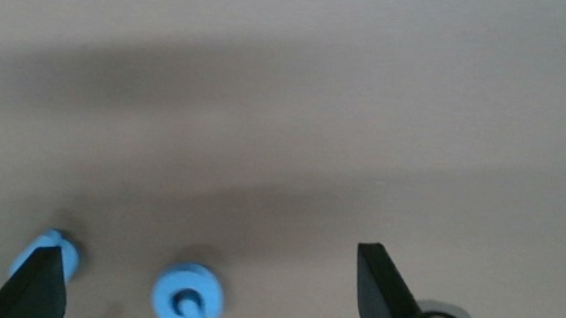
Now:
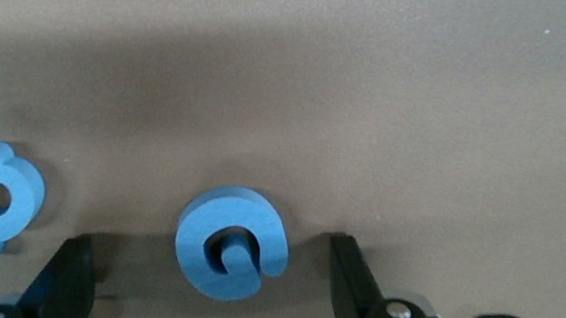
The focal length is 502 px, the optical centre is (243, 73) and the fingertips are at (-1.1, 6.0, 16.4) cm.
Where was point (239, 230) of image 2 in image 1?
[192, 289]
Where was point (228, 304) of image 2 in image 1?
out of view
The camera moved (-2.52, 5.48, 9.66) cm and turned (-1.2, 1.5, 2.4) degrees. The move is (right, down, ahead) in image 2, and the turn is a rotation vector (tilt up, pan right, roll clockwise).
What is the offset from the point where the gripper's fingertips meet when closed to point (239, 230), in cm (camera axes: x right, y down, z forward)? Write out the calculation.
Match in image 1: (192, 289)
Lens distortion: small
With the camera's turn undone = (192, 289) rotated by (1.2, -1.5, -2.4) degrees = (188, 279)
Disparity in x = 188 - 239 = -51 px
Pixels from centre = 188 - 243 = -55 px
Depth = (focal length × move right - pixels from centre × move ahead) / disparity = (502 × (-2.52) - (-55) × 9.66) / (-51) = (-1265.04 - (-531.3)) / (-51) = -733.74 / (-51) = 14.4 cm
Right of the camera = (x - centre x) × depth / focal length = (239 - 243) × 14.4 / 502 = -0.1 cm
Down from the camera = (y - centre y) × depth / focal length = (230 - 73) × 14.4 / 502 = 4.5 cm
Offset = (right, down, depth) - fingertips = (-0.1, 4.5, 14.4) - (-1.1, 6.0, 16.4) = (1.0, -1.5, -2.0) cm
If I closed now, would that point be between the fingertips? maybe
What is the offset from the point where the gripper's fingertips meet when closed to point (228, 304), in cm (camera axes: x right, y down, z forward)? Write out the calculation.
Match in image 1: out of view, so can't triangulate
Depth by eye ≈ 15.1 cm
Right of the camera = (x - centre x) × depth / focal length = (228 - 243) × 15.1 / 502 = -0.5 cm
Down from the camera = (y - centre y) × depth / focal length = (304 - 73) × 15.1 / 502 = 6.9 cm
Offset = (right, down, depth) - fingertips = (-0.5, 6.9, 15.1) - (-1.1, 6.0, 16.4) = (0.6, 0.9, -1.3) cm
If I closed now, would that point be between the fingertips? yes
